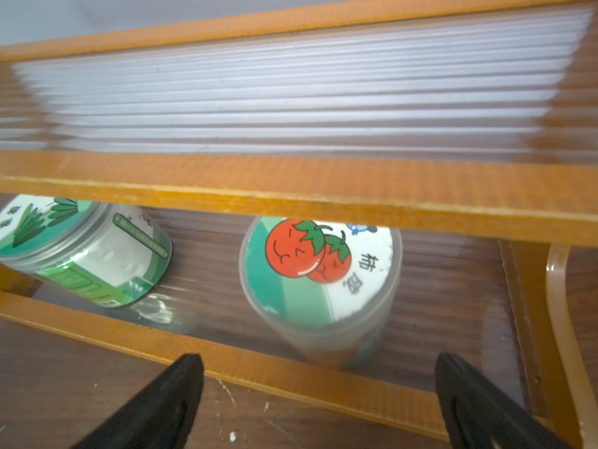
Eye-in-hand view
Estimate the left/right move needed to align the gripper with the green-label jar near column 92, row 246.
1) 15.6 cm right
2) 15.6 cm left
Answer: 2)
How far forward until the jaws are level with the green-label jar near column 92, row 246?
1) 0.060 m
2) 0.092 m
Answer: 2)
